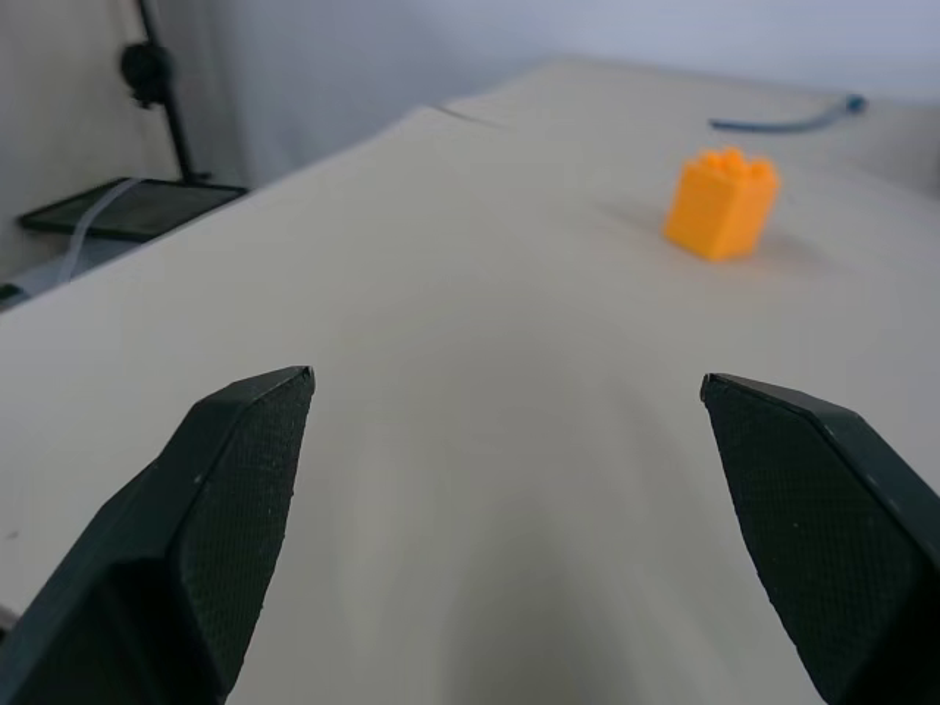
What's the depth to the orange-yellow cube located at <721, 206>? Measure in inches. 11.1 in.
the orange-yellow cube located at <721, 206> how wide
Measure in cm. 4.9 cm.
